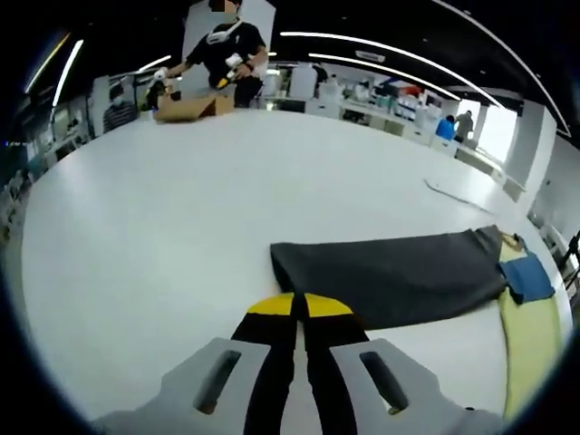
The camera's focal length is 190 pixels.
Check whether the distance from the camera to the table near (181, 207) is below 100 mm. No.
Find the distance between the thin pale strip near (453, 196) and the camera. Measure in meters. Roughly 0.342 m.
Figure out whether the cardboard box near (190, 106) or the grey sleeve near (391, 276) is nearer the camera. The grey sleeve.
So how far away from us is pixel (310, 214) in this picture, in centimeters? Roughly 23.2 cm.
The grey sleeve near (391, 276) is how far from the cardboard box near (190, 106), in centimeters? Roughly 89.2 cm.
